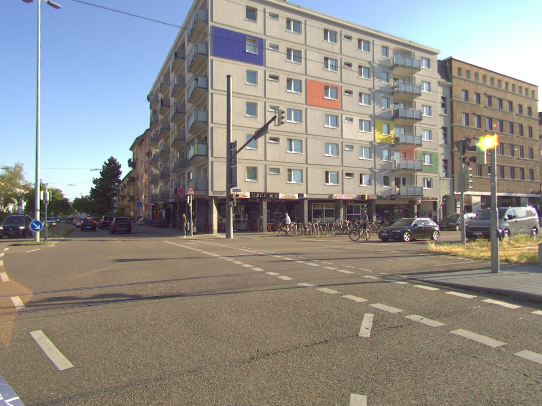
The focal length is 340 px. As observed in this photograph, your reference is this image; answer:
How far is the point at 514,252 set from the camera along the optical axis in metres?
12.7

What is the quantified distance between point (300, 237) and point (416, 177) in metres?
21.2

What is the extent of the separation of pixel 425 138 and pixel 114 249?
124ft

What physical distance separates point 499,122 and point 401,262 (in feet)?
162

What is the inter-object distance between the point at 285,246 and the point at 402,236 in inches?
309

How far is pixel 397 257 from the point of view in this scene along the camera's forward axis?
38.8 ft

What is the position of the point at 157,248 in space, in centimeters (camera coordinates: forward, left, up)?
(1530, 522, -204)

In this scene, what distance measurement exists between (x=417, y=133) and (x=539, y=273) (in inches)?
1388

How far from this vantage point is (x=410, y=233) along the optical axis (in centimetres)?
2049

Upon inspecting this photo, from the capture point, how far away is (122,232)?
30786 mm

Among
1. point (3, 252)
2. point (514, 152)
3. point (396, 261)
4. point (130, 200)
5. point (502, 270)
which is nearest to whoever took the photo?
point (502, 270)

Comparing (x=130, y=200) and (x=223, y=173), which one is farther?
(x=130, y=200)

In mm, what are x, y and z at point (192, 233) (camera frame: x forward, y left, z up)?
(28014, 6619, -2465)

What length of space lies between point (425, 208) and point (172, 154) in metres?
31.5

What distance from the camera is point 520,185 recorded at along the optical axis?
5073cm

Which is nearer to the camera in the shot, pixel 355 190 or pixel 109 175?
pixel 355 190

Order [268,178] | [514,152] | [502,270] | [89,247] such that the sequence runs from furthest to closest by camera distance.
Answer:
[514,152] → [268,178] → [89,247] → [502,270]

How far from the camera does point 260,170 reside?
29991 millimetres

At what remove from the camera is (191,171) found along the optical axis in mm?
31903

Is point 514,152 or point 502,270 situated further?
point 514,152

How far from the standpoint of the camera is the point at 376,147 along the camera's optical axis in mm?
36924

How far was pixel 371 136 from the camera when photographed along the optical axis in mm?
36672

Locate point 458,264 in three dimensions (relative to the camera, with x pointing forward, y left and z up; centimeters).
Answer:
(993, -532, -169)
